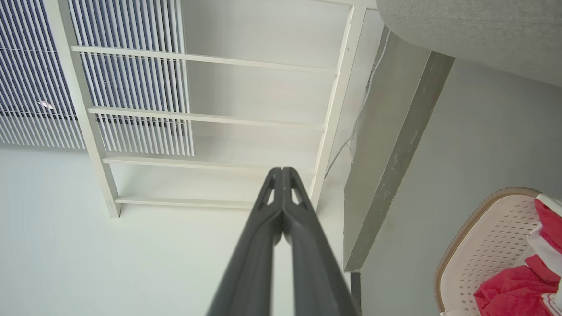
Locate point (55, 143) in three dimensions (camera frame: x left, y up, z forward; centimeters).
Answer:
(101.4, 6.6, 99.2)

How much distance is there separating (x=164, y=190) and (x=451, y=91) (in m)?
1.089

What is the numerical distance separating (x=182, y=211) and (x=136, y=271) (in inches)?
11.49

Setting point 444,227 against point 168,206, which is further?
point 168,206

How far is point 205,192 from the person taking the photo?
103.8 cm

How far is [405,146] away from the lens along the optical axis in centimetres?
72.6

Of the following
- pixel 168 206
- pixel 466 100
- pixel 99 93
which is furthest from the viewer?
pixel 168 206

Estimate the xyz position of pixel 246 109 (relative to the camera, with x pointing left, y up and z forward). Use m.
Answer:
(0.152, 0.216, 1.037)

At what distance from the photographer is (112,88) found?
0.750m

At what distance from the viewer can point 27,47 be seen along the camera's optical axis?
0.771m

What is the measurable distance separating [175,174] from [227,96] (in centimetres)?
42.3

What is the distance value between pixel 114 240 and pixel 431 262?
45.41 inches

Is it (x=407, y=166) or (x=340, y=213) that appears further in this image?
(x=340, y=213)

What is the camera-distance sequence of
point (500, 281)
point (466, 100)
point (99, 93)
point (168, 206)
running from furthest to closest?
point (168, 206), point (99, 93), point (466, 100), point (500, 281)

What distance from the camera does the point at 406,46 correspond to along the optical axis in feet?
2.251

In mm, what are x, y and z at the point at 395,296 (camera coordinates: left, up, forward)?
(-387, -469, 791)

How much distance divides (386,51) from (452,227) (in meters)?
0.585

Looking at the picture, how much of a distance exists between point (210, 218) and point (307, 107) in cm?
65.3

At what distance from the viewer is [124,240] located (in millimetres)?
956

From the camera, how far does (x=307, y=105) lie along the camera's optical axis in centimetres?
104.1

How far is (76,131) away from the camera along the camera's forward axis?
3.202 feet

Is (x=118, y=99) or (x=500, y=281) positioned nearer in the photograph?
(x=500, y=281)

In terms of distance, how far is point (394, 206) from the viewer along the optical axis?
826 mm
